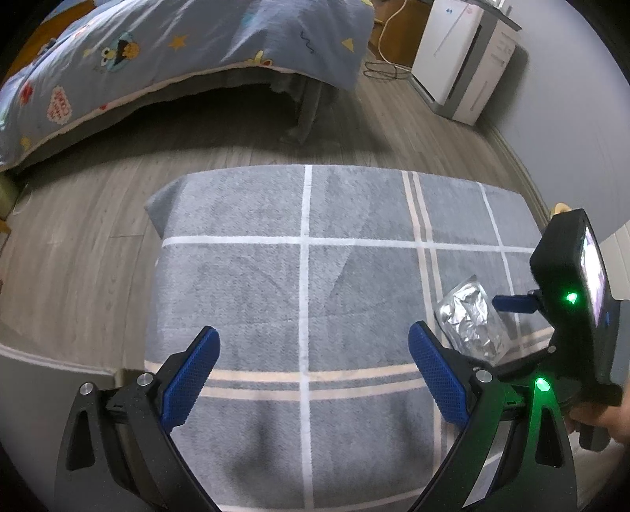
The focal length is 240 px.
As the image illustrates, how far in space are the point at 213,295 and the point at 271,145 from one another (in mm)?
528

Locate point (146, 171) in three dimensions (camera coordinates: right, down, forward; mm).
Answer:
(-474, -249, 526)

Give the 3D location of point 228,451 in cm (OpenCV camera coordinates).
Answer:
(-6.7, 14.9, 13.5)

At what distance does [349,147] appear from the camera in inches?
24.27

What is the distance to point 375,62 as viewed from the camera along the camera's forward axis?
1019mm

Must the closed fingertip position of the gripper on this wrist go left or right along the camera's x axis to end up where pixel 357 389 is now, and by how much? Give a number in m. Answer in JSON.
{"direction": "right", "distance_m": 0.033}

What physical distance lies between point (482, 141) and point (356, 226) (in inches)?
39.40

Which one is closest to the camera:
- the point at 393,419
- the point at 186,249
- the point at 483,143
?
the point at 393,419

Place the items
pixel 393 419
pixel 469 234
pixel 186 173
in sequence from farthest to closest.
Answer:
pixel 186 173, pixel 469 234, pixel 393 419

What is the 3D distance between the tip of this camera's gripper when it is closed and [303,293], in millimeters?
69

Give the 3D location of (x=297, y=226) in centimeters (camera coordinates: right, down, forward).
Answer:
(-1.7, -3.2, 22.4)

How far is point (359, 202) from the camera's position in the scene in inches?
9.55

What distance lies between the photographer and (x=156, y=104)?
0.671 m

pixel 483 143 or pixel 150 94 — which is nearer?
pixel 150 94

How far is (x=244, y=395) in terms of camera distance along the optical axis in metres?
0.158

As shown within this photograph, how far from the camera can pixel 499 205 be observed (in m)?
0.271

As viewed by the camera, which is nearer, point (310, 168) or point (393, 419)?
point (393, 419)

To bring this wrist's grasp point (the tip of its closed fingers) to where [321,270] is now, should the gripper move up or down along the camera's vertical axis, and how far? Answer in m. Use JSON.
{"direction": "up", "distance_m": 0.026}

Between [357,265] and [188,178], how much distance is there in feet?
0.680

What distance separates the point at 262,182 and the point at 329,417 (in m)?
0.228

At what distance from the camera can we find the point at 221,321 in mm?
180

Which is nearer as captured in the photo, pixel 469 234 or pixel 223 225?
pixel 223 225

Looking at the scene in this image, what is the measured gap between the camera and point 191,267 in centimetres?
19.5

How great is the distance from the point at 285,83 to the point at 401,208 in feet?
1.580

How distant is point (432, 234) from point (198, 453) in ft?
0.994

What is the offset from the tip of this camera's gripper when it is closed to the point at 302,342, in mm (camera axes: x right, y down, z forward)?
(-10, 30, 52)

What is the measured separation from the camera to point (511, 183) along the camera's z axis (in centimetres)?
67.7
